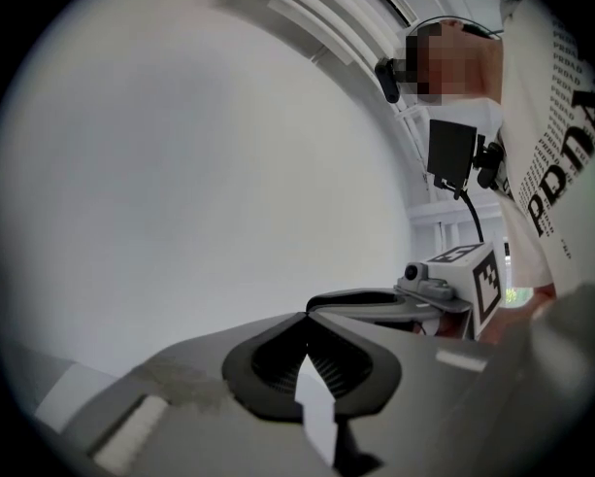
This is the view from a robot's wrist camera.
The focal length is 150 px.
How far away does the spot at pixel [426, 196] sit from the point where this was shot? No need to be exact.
60 inches
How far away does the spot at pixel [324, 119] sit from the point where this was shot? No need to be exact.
27 inches
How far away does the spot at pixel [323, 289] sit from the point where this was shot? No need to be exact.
24 inches
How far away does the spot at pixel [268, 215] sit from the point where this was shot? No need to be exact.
18 inches
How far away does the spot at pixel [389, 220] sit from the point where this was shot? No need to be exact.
43 inches
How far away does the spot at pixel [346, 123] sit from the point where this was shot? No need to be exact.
32 inches
